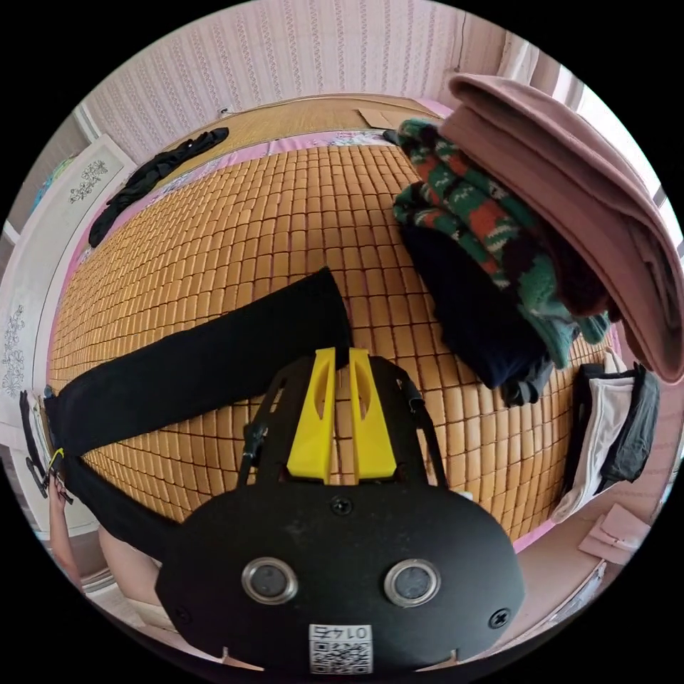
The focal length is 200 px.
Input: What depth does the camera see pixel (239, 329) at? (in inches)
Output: I'd say 10.5 in.
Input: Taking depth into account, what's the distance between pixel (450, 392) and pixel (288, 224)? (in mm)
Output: ~382 mm
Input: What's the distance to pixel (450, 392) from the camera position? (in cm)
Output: Somewhere near 24.2 cm.
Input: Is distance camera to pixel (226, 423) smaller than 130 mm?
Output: no
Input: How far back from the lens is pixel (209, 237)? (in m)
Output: Maybe 0.322 m.
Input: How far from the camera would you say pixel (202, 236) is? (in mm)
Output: It's about 325 mm away.
